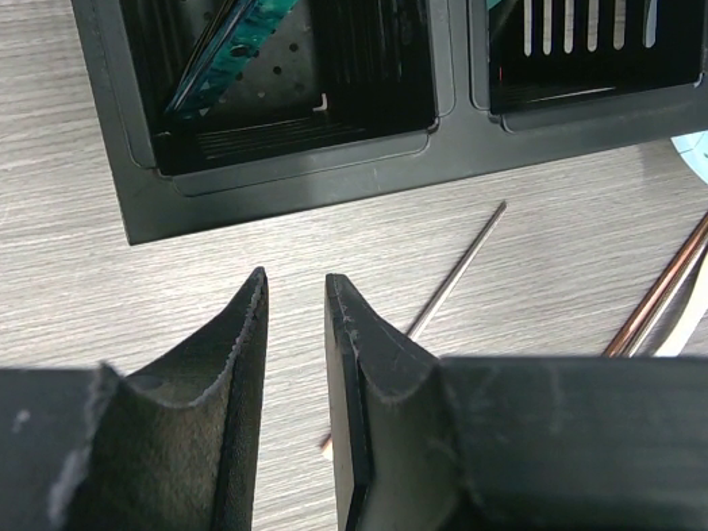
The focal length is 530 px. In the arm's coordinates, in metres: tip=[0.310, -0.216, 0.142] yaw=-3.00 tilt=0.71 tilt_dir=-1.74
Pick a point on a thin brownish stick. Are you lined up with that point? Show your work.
Thin brownish stick: at (687, 253)
Going straight down, the gripper lands at: (239, 201)
Error right in the image ≈ 0.298 m
Error up in the image ≈ -0.049 m
Image right, in the arm's axes = (cos(yaw), sin(yaw)) = (cos(-3.00), sin(-3.00)) = (-0.990, -0.141)
Image up, in the arm's axes = (-sin(yaw), cos(yaw)) = (0.141, -0.990)
Move = error right × image right + error up × image up = 0.298 × (-0.990, -0.141) + (-0.049) × (0.141, -0.990) = (-0.302, 0.006) m
Target = tip + move = (0.310, -0.216) + (-0.302, 0.006) = (0.008, -0.210) m
Distance to move = √((-0.302)² + 0.006²) = 0.302 m
Lined up (within 0.02 m)? 0.302 ≥ 0.02, so no
